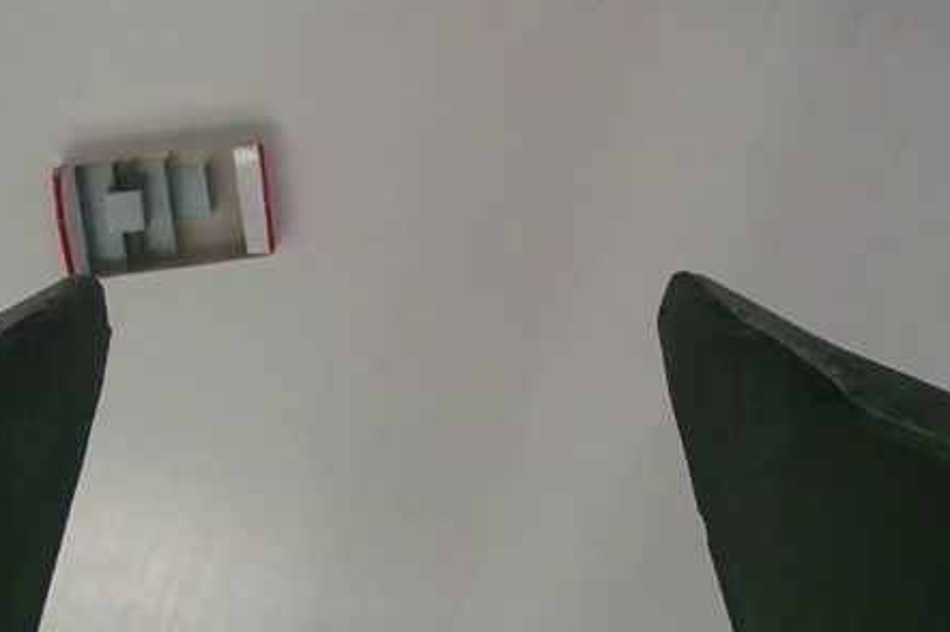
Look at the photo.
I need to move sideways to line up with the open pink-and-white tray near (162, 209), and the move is seven centimetres to the left.
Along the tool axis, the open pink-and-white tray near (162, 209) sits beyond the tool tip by ten centimetres.
